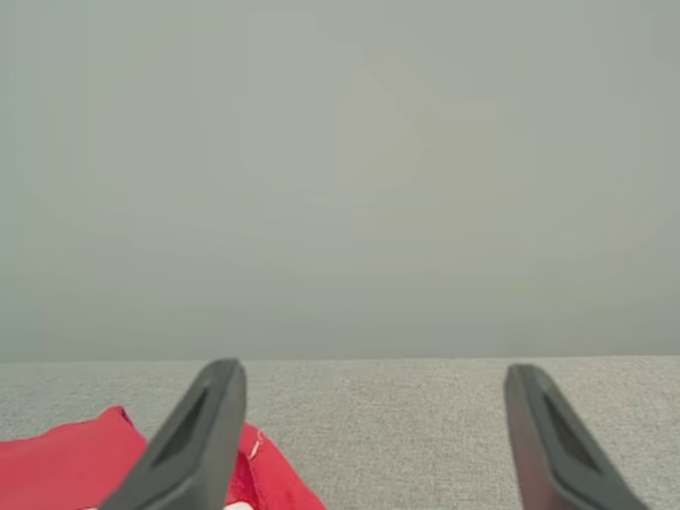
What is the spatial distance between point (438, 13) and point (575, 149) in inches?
6.46

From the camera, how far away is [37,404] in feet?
1.401

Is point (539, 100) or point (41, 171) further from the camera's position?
point (41, 171)

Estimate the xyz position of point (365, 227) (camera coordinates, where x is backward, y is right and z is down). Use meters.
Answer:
(-0.640, 0.025, -0.026)

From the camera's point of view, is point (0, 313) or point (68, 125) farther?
point (0, 313)

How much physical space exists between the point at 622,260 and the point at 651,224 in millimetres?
40

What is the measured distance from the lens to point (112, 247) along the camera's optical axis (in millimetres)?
711

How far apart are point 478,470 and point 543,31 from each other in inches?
14.94

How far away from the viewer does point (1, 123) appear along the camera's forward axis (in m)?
0.686

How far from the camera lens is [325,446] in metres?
0.355

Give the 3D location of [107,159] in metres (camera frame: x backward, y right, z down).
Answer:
(-0.674, -0.235, -0.095)

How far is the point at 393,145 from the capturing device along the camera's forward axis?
607 mm

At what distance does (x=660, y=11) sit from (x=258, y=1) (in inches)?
12.96

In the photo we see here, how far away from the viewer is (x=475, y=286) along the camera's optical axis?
0.638 m

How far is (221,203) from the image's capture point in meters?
0.665

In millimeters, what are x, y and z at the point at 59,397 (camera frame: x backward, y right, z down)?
(-434, -189, 97)

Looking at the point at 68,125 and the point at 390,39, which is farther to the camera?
the point at 68,125

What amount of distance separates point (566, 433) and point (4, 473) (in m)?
0.305

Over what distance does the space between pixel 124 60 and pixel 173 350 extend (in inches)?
12.33

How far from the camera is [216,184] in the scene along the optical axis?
2.162 feet

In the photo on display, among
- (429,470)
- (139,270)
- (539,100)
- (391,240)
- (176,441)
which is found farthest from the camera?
(139,270)

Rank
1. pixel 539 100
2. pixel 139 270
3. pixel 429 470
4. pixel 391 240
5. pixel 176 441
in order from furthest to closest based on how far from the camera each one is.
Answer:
1. pixel 139 270
2. pixel 391 240
3. pixel 539 100
4. pixel 429 470
5. pixel 176 441

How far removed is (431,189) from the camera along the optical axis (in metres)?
0.613
